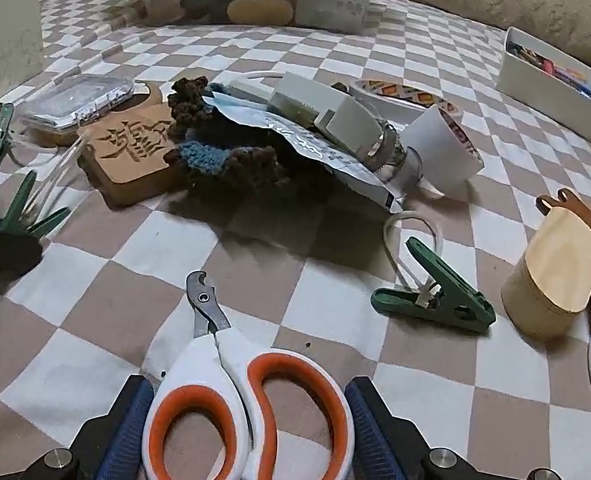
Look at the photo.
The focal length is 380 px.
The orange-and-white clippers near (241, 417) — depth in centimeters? 10.3
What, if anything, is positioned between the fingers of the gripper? The white and orange handles of a scissor-like tool are between the gripper's fingers.
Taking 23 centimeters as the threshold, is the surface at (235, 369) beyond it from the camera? No.
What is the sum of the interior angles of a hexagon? 720 degrees
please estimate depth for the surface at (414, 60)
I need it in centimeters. 39.8
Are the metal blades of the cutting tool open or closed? The metal blades appear to be closed.
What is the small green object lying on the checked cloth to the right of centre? It appears to be a green spring clip, similar to a clothes peg.
